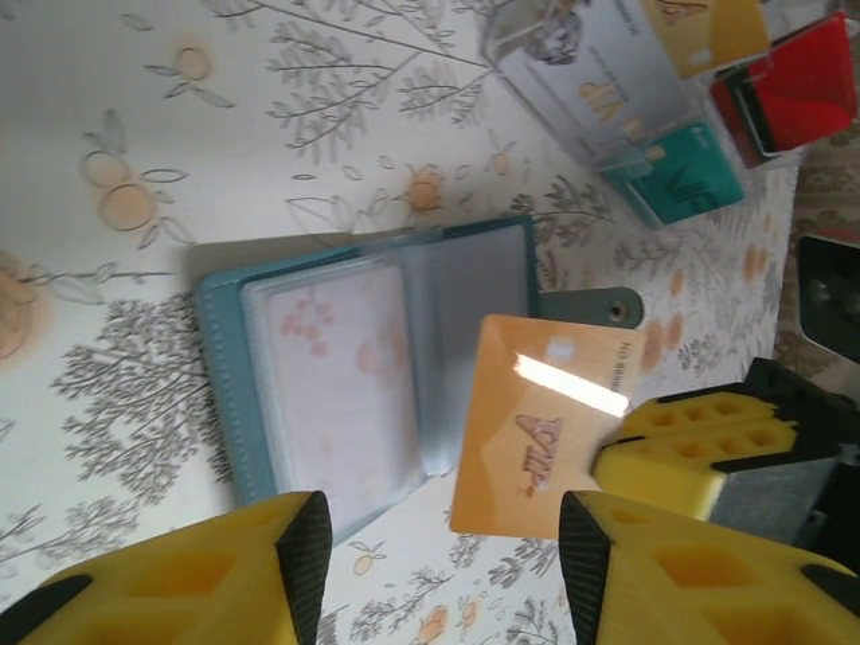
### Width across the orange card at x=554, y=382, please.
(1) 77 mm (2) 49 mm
2

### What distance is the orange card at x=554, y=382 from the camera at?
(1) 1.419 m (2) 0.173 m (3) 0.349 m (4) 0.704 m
2

